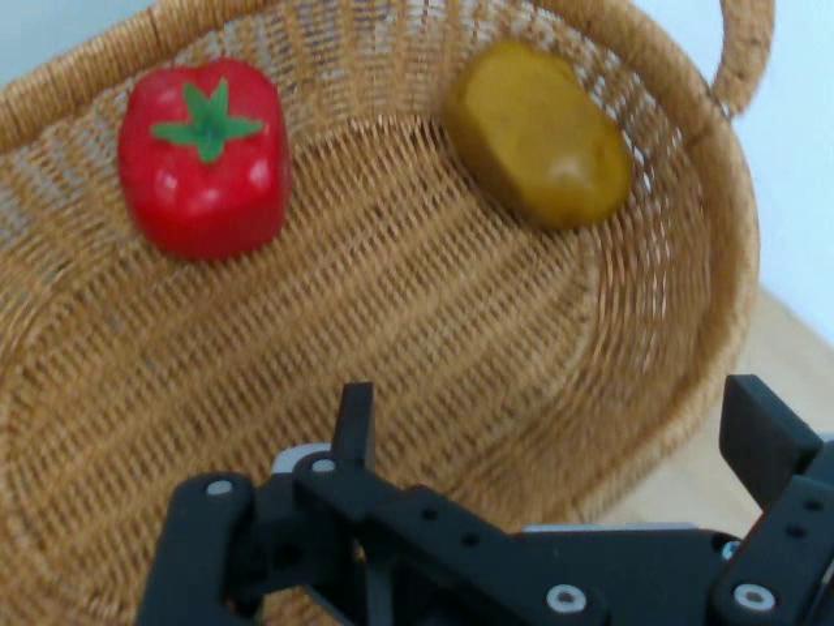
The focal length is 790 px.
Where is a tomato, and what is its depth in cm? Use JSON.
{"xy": [205, 157], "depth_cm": 30.4}
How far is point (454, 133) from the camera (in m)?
0.36
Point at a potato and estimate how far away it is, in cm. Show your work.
Pixel: (542, 134)
Endpoints: (474, 60), (600, 221)
Size in the image = √((600 − 474)² + (221 − 60)²) = 204 px
Real size ≈ 8.9 cm
Distance = focal length × real size / size in the image = 790 × 8.9 / 204 = 34.5 cm
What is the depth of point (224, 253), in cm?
33.1
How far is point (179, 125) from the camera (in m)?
0.31
